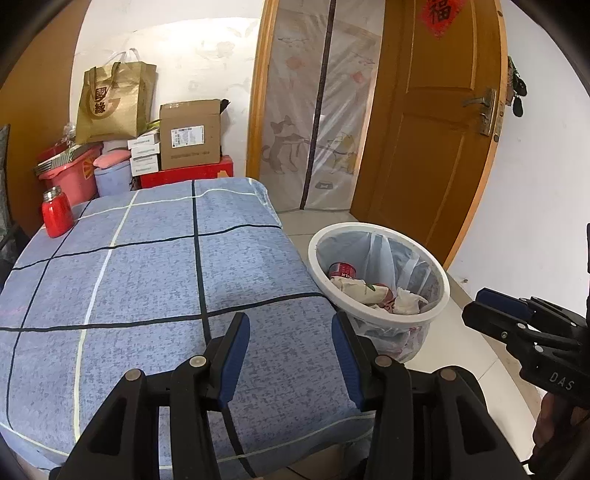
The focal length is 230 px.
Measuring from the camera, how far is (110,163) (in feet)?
2.03

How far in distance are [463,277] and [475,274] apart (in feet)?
0.27

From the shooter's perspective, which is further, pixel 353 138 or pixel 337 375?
pixel 353 138

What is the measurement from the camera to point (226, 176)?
872 millimetres

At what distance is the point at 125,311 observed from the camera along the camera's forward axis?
206 millimetres

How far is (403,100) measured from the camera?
0.90 m

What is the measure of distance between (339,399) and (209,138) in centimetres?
90.3

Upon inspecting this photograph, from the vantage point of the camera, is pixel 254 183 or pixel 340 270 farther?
pixel 254 183

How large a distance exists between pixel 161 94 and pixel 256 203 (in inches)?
31.61

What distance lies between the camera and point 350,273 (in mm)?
385

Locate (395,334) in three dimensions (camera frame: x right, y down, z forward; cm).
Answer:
(13.0, 9.6, 25.5)

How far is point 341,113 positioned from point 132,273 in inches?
57.53

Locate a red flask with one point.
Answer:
(55, 214)

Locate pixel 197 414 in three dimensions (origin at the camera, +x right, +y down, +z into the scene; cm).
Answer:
(-2.8, 4.6, 5.1)

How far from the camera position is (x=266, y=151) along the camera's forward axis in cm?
126.7

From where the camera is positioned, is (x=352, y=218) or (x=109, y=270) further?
(x=352, y=218)

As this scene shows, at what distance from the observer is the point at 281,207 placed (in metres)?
1.56

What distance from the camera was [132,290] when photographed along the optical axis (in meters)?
0.23
